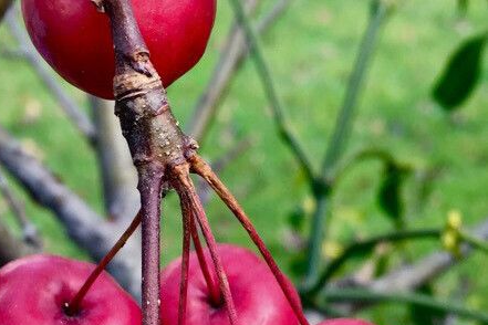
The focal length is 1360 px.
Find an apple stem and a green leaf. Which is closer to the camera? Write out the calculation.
Apple stem: pixel (231, 314), depth ≈ 21.1 cm
Green leaf: pixel (460, 73), depth ≈ 43.9 cm
Depths: 21.1 < 43.9
Answer: apple stem
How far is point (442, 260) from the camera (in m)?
0.411
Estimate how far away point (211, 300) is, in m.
0.246
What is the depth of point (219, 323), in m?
0.242
